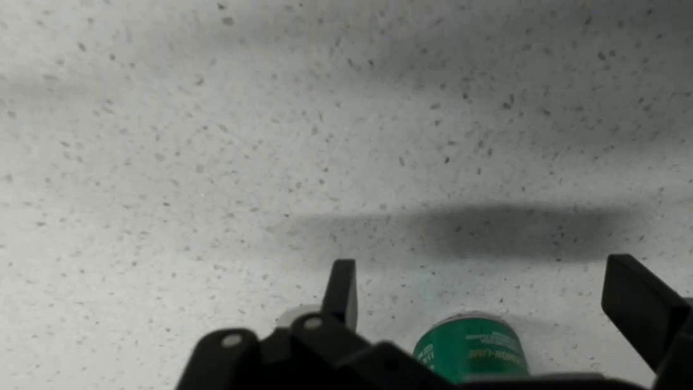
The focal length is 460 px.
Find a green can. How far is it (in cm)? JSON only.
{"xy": [469, 348], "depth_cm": 21.1}
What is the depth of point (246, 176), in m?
0.181
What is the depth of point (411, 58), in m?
0.157
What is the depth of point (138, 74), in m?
0.156
